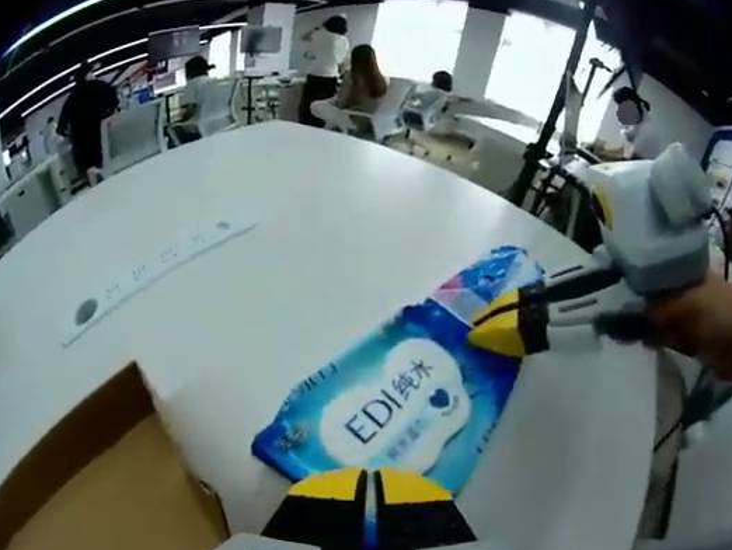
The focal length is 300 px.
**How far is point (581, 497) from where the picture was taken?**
14.7 cm

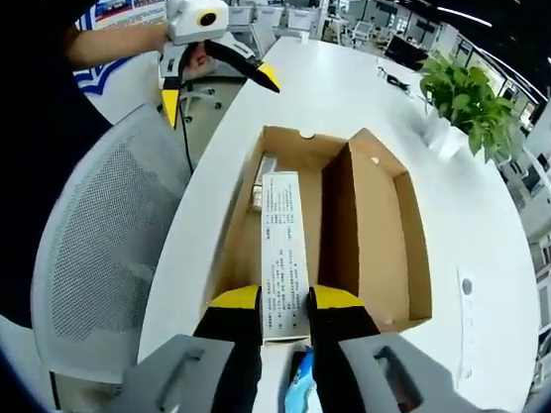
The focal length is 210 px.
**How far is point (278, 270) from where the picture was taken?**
12.1 cm

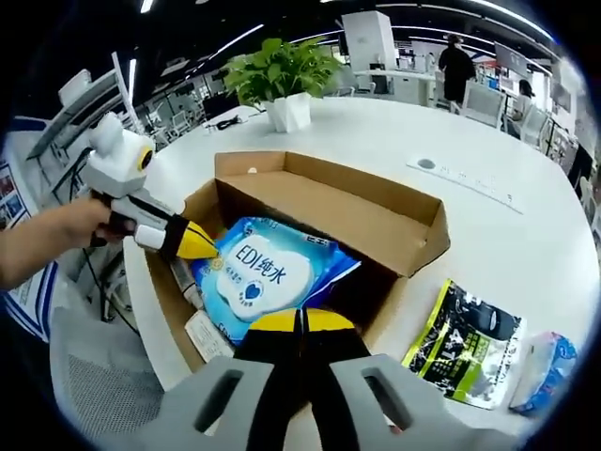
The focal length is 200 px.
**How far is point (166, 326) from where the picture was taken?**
21.5 cm

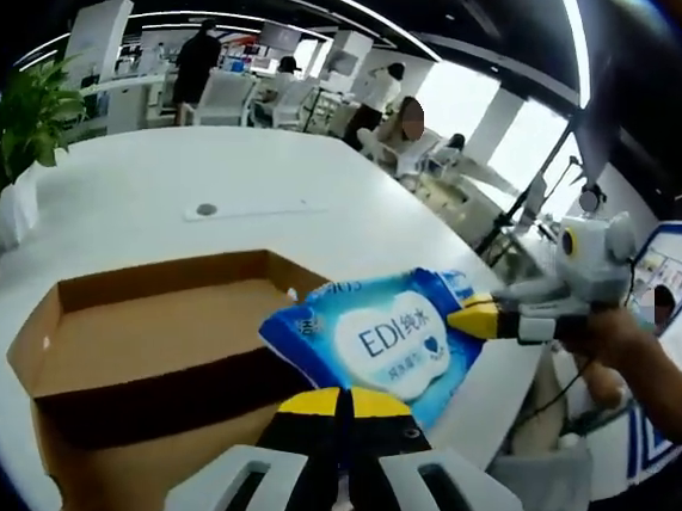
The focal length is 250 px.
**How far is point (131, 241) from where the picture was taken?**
30.1 cm

